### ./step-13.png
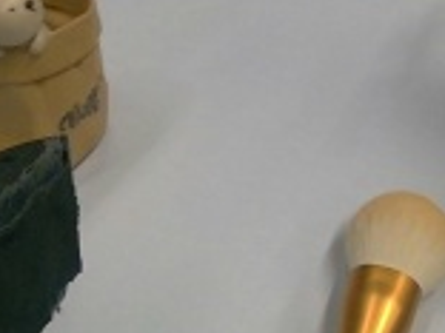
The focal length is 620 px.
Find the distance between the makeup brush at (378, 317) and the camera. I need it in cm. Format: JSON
{"answer_cm": 23.1}
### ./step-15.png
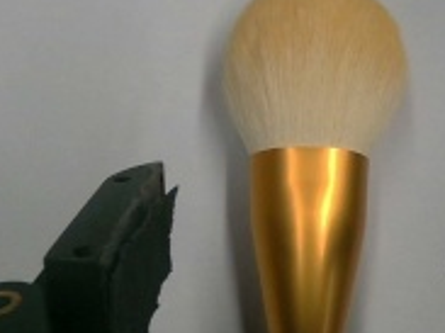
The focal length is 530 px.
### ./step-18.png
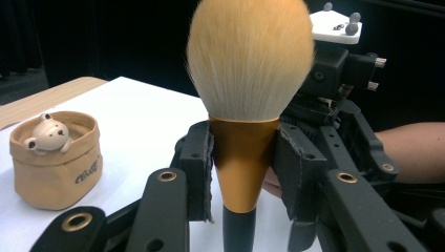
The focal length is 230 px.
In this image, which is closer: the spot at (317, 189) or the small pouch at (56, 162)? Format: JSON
{"answer": "spot at (317, 189)"}
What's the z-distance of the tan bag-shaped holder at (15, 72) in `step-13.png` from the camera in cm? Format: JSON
{"answer_cm": 27.0}
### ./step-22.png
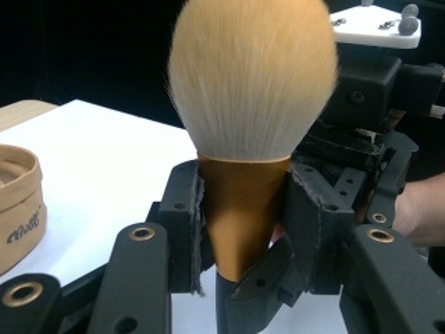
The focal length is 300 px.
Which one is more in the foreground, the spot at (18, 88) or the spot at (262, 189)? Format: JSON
{"answer": "spot at (262, 189)"}
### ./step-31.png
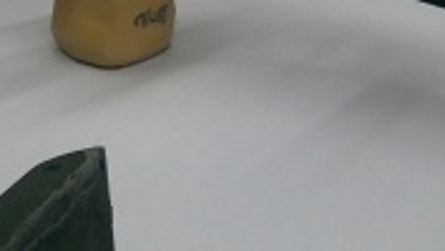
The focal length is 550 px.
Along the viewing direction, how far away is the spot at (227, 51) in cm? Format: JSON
{"answer_cm": 42.2}
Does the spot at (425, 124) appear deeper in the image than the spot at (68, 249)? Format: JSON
{"answer": true}
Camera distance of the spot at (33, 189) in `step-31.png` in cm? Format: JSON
{"answer_cm": 8.2}
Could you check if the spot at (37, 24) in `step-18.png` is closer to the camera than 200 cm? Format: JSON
{"answer": true}
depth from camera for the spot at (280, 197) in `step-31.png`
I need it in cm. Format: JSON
{"answer_cm": 27.6}
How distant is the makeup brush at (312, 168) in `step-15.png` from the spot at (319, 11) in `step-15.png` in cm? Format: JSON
{"answer_cm": 3.8}
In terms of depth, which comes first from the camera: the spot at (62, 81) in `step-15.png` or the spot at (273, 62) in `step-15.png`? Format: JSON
{"answer": "spot at (273, 62) in `step-15.png`"}
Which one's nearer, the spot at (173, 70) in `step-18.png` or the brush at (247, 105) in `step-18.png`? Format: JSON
{"answer": "brush at (247, 105) in `step-18.png`"}
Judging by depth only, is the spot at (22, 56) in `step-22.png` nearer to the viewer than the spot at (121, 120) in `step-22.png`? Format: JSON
{"answer": false}
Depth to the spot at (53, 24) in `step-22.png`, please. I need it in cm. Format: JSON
{"answer_cm": 99.2}
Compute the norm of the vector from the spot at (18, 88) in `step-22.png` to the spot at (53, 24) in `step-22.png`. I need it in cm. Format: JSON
{"answer_cm": 31.7}
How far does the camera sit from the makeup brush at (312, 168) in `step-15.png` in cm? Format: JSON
{"answer_cm": 12.3}
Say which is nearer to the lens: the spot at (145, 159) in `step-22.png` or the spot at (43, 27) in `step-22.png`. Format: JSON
{"answer": "spot at (145, 159) in `step-22.png`"}
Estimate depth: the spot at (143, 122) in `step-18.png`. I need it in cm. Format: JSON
{"answer_cm": 41.2}
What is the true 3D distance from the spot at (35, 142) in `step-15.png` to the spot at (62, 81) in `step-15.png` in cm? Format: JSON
{"answer_cm": 2.0}
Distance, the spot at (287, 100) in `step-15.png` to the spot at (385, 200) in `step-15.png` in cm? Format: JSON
{"answer_cm": 4.4}
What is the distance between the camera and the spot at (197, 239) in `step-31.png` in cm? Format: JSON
{"answer_cm": 24.5}
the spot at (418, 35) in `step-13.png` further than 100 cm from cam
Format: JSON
{"answer": false}
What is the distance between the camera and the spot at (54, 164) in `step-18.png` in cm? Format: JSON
{"answer_cm": 21.3}
